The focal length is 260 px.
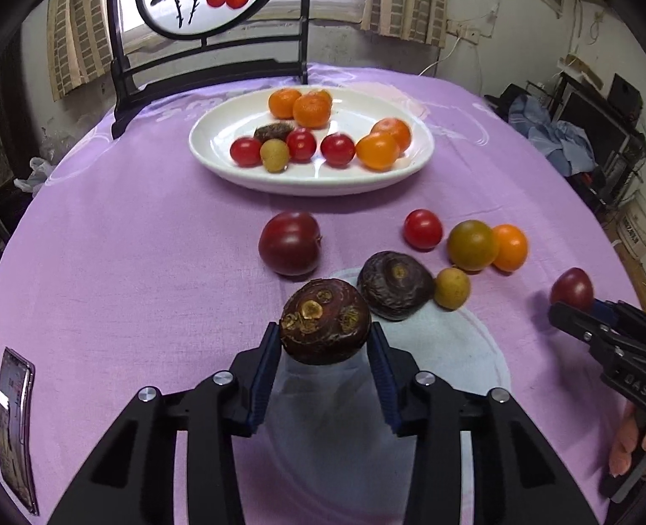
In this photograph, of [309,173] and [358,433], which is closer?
[358,433]

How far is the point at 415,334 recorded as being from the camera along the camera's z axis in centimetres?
14.8

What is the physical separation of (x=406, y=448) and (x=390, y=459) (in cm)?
1.0

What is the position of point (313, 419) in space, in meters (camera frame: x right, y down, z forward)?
(-0.005, 0.081, 0.117)

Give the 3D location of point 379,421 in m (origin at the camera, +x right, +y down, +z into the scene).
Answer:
(0.030, 0.085, 0.117)

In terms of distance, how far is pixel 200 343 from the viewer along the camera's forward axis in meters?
0.135

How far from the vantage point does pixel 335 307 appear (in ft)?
0.368

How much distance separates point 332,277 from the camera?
16.8 centimetres

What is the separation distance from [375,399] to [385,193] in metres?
0.169

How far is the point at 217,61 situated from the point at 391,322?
112.2cm

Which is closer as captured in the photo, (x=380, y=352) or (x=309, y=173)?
(x=380, y=352)

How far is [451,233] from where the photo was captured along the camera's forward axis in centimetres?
17.3

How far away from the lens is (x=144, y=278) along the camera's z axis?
6.14 inches

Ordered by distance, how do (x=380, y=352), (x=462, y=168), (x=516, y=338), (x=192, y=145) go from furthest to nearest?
(x=462, y=168)
(x=192, y=145)
(x=516, y=338)
(x=380, y=352)

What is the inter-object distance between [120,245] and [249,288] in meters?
0.129

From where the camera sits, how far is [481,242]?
0.157m

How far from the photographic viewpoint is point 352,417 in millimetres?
118

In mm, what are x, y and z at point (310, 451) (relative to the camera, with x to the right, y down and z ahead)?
(-6, 96, 106)

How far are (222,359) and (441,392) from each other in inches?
4.53

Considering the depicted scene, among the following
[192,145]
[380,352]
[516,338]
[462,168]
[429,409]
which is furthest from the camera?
[462,168]

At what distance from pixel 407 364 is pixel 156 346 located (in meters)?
0.142

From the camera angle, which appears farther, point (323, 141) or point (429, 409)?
point (323, 141)

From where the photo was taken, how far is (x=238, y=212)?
19.7 centimetres
